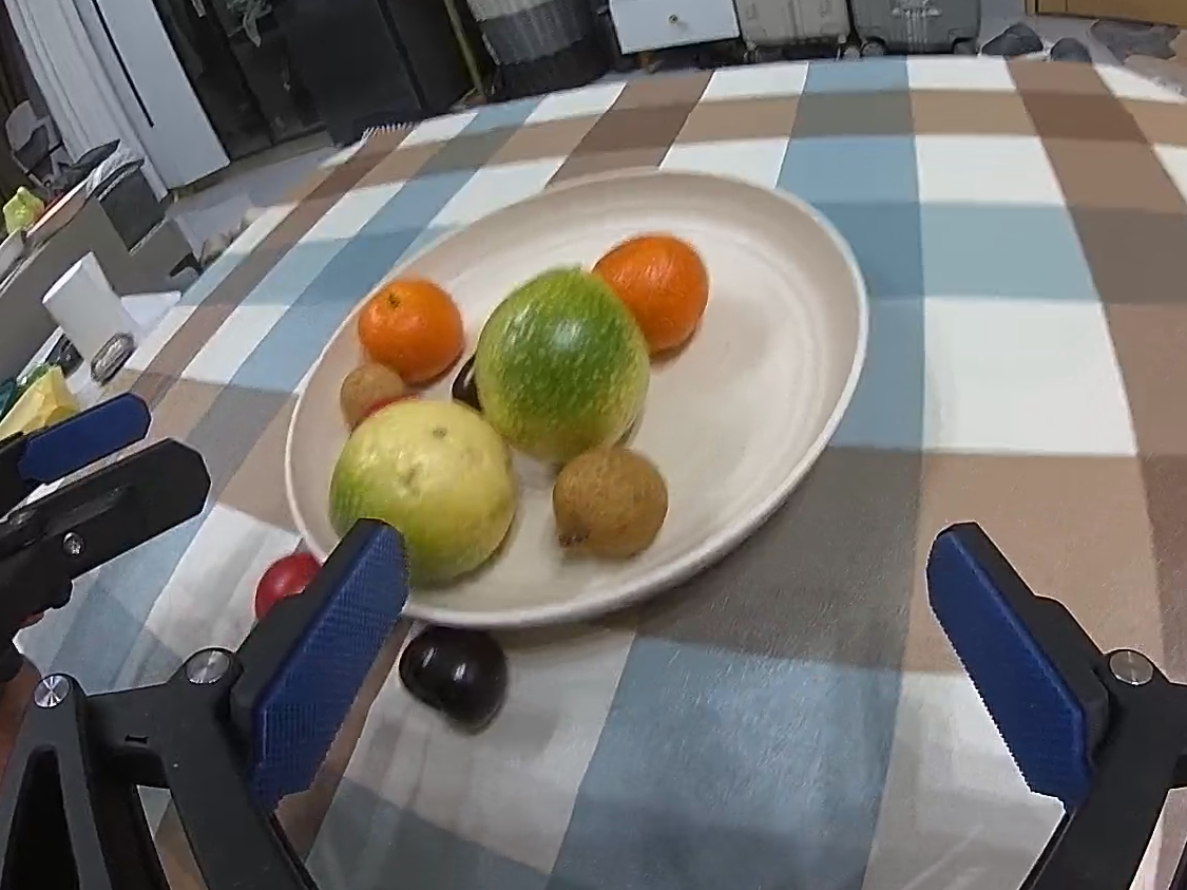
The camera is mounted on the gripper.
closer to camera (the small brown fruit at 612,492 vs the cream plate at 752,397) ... the small brown fruit
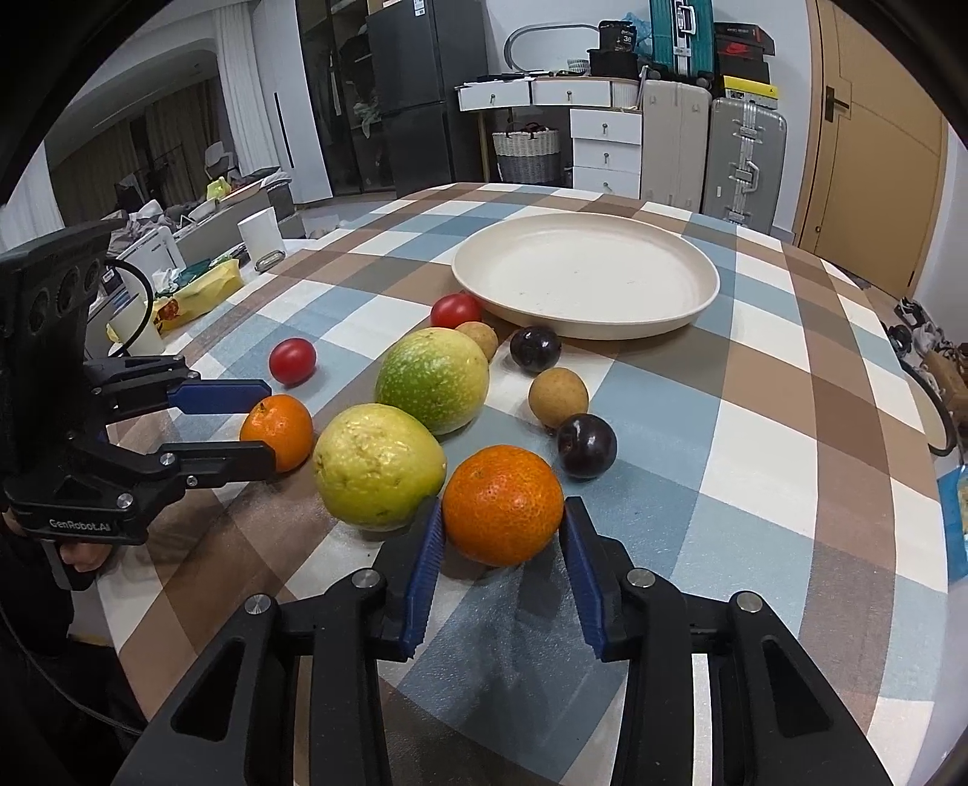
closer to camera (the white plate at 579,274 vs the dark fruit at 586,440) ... the dark fruit
